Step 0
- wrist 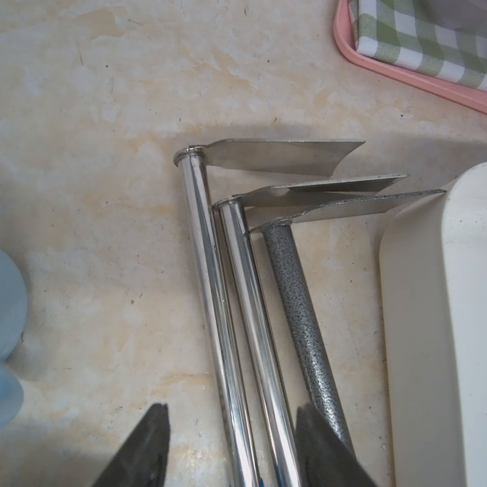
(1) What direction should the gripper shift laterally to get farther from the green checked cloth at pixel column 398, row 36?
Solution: Left
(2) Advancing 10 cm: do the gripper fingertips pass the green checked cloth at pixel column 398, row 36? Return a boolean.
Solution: False
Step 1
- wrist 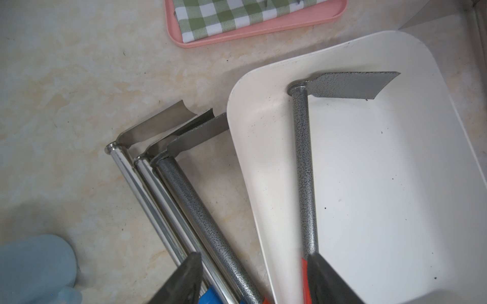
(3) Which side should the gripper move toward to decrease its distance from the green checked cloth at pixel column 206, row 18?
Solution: Left
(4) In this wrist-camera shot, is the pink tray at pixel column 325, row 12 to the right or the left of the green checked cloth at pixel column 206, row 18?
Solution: Right
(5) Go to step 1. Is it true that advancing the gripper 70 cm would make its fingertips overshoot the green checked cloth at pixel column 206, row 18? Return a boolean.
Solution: True
